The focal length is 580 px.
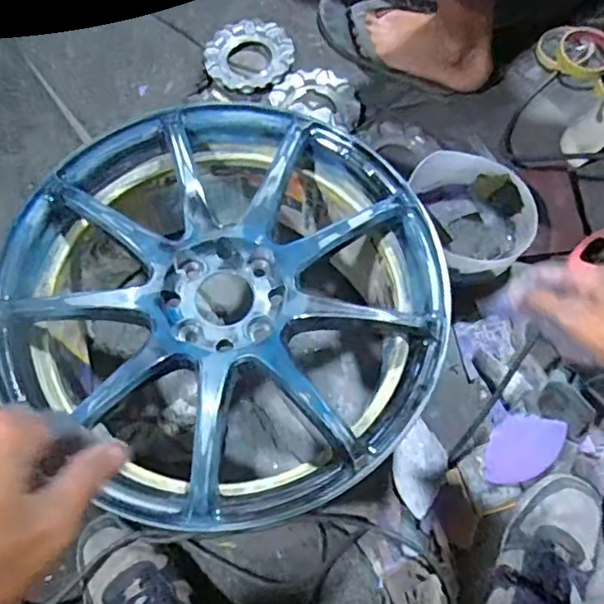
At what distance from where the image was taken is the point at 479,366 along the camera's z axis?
2.386ft

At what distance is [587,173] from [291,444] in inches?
21.93

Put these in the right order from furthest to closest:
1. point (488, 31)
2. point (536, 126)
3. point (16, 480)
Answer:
point (536, 126) > point (488, 31) > point (16, 480)

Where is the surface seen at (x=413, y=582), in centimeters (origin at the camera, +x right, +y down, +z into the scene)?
(11.9, 30.1, 62.4)

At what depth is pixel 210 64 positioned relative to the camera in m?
0.874

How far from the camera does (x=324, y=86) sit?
85.6cm

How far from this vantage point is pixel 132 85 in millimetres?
866

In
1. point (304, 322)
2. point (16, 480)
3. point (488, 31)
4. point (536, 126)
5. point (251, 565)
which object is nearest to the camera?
point (16, 480)

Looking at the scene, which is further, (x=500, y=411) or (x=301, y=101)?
(x=301, y=101)

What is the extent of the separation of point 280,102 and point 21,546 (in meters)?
0.741

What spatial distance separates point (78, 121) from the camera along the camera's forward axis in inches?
33.23

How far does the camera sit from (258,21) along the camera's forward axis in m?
0.894

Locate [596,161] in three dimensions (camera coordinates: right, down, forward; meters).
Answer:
(0.409, -0.194, 0.806)

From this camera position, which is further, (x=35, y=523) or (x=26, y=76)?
(x=26, y=76)

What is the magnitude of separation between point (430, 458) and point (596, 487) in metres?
0.195

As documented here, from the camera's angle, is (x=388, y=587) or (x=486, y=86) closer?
(x=388, y=587)

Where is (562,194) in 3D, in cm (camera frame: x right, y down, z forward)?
(34.4, -14.3, 76.8)

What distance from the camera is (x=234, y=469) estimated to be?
0.684 m

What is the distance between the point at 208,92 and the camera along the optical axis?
34.48 inches

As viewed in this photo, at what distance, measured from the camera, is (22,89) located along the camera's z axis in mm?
849

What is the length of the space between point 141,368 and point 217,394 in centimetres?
7.4

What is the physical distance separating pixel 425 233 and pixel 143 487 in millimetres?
357

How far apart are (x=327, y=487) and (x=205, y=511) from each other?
0.338ft
